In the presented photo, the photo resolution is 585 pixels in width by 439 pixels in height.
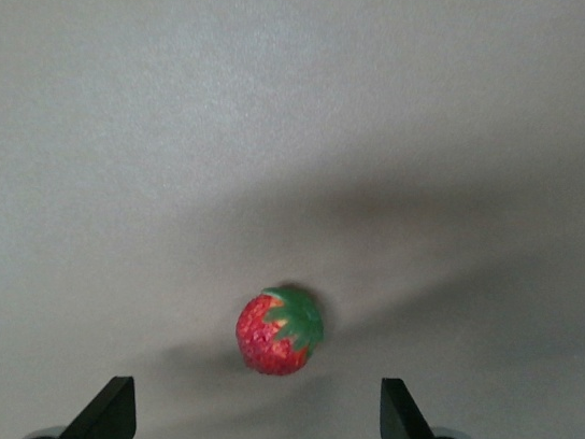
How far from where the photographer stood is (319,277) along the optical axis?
16.6 centimetres

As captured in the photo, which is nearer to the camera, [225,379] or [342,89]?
[342,89]

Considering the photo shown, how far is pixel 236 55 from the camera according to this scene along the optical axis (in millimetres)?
155

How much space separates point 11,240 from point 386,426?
16.5 cm

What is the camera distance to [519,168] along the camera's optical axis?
0.15m

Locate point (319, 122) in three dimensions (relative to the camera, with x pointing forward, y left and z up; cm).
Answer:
(15.7, -1.0, 3.6)

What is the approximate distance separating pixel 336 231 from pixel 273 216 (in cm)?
2.5

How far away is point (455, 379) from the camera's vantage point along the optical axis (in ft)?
0.56

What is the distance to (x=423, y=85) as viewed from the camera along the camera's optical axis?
0.499 ft

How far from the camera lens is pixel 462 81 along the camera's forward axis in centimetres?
15.1

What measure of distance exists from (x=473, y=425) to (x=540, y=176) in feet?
0.34

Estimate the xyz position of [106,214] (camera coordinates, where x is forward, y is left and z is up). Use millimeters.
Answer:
(167, 75, 2)

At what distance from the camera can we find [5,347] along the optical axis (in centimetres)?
17.9

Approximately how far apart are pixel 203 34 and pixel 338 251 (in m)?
0.10

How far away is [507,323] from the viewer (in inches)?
6.47

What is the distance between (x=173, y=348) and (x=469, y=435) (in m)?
0.13

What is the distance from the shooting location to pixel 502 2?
146 mm

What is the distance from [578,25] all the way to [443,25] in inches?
1.78

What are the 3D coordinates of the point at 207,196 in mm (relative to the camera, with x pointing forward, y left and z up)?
(163, 34, 9)
